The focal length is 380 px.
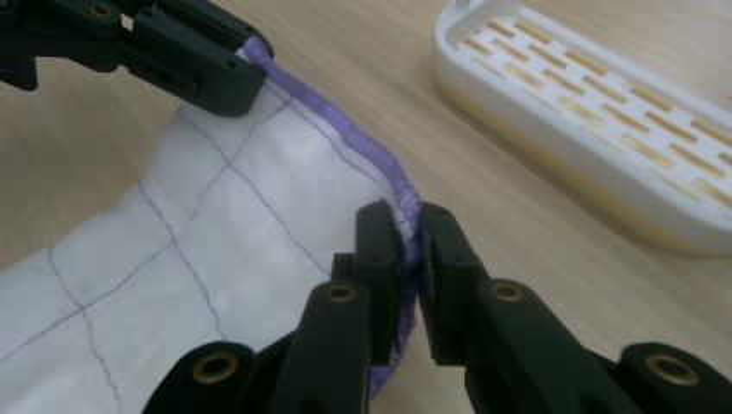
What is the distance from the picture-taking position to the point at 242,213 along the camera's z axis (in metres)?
0.143

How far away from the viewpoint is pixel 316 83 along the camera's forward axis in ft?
0.679

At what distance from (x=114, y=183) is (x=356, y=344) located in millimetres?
186

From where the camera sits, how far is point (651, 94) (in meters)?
0.170

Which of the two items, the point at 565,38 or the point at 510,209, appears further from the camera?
the point at 565,38

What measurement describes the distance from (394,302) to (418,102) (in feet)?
0.459

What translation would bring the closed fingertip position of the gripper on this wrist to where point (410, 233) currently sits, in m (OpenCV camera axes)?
(0.002, 0.000, -0.021)

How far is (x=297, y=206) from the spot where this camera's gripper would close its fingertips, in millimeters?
34

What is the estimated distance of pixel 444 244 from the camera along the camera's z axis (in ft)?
0.262

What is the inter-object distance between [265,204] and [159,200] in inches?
2.51

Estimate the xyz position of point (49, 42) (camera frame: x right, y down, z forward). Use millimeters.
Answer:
(-84, -44, 99)

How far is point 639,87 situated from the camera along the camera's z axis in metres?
0.172

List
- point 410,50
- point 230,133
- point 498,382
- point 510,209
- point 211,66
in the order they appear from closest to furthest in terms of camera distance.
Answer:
point 498,382 < point 211,66 < point 230,133 < point 510,209 < point 410,50

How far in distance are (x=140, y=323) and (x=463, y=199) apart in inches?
5.42

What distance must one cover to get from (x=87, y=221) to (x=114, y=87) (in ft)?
0.299

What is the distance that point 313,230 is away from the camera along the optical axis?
12.1 cm

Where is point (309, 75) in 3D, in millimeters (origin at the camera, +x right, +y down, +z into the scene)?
(-31, -74, 211)

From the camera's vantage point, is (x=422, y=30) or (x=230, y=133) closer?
(x=230, y=133)

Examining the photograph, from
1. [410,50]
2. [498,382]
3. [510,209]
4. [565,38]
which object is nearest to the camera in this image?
[498,382]

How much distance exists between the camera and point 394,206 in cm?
9.6

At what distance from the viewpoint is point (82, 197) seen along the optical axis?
18.8 cm

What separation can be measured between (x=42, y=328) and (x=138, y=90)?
0.454 feet

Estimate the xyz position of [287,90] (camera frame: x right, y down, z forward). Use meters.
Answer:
(-0.024, -0.037, 0.118)

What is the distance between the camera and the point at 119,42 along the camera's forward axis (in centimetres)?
11.0

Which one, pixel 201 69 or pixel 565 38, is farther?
pixel 565 38

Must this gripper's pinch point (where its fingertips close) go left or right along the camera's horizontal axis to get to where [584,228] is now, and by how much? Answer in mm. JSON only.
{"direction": "right", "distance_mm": 83}

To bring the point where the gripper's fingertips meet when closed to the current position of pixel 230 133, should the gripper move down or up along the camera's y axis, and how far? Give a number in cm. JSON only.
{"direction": "up", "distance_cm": 3.3}
